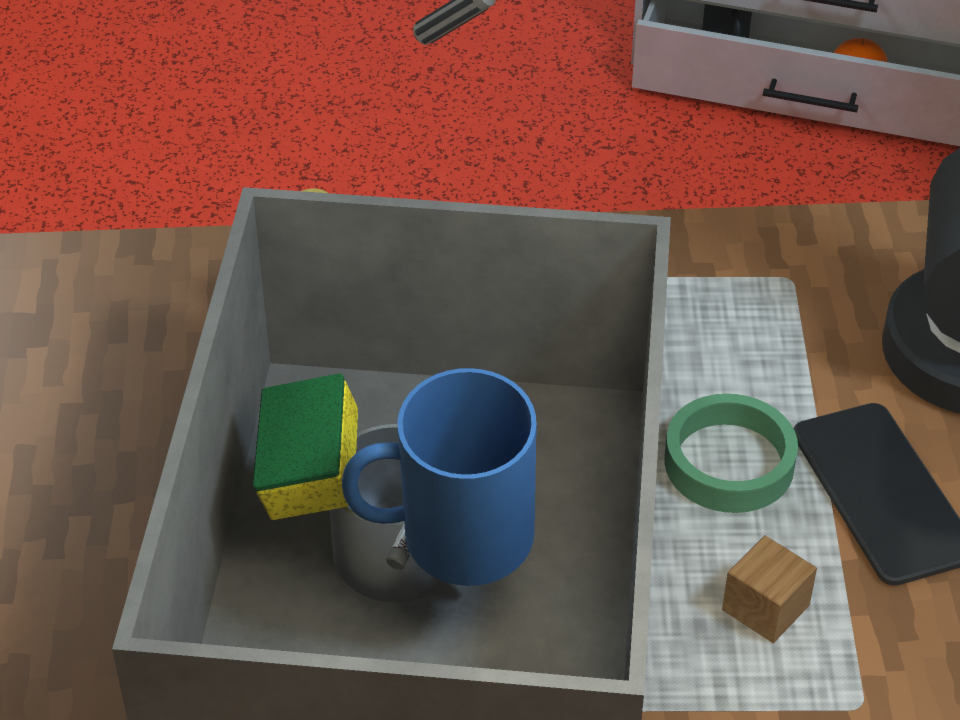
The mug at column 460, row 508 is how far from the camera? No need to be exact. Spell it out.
one hundred twenty centimetres
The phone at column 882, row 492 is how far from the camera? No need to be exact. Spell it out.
one hundred forty-three centimetres
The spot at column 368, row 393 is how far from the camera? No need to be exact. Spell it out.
one hundred fifty centimetres
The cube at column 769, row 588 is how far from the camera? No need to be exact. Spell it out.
one hundred thirty-three centimetres
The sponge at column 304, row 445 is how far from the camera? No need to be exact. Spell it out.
one hundred thirty-one centimetres
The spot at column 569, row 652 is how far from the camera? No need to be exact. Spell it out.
one hundred thirty-four centimetres
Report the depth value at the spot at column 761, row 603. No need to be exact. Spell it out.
one hundred thirty-three centimetres
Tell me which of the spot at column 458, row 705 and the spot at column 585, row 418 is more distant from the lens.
the spot at column 585, row 418
